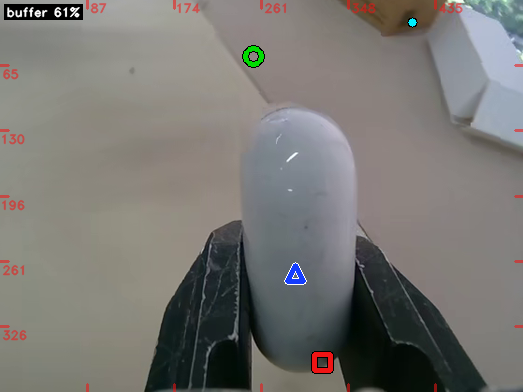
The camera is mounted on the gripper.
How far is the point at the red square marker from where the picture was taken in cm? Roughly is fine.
~7 centimetres
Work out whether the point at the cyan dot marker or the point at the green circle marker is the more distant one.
the point at the cyan dot marker
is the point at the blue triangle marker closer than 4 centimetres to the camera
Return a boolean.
false
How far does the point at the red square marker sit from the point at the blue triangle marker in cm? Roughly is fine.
~2 centimetres
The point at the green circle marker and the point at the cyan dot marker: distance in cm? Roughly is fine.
~21 centimetres
